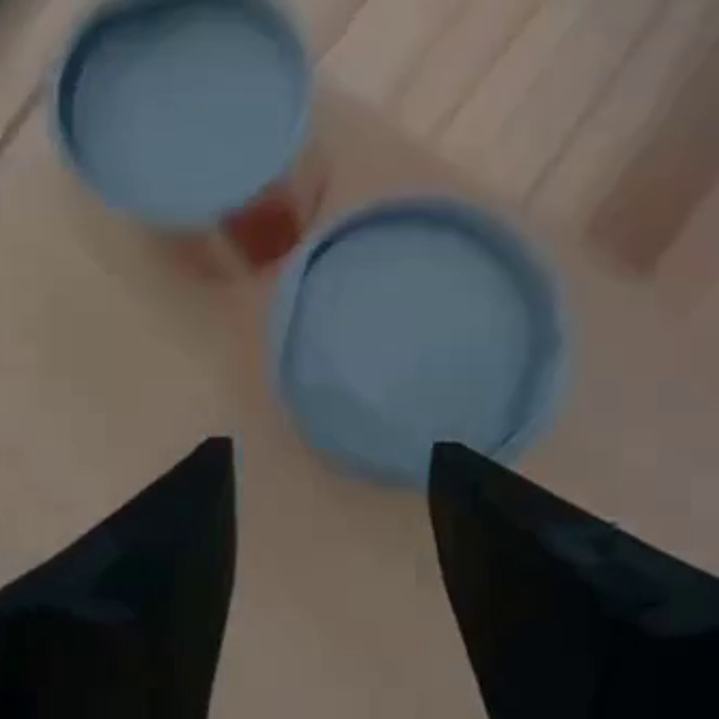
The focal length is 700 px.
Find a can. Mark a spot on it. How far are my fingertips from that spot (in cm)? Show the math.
Where the fingertips would meet: at (347, 481), depth ≈ 11.0 cm
Can: at (179, 82), depth ≈ 16.8 cm
Forward = object depth − fingertip depth = 16.8 − 11.0 = 5.8 cm
Right of the fingertips ≈ -3.5 cm
Down from the fingertips ≈ -8.6 cm
Distance = √(forward² + right² + down²) = √(5.8² + (-3.5)² + (-8.6)²) = 10.9 cm
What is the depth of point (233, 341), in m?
0.211
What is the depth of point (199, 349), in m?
0.212
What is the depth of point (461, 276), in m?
0.152
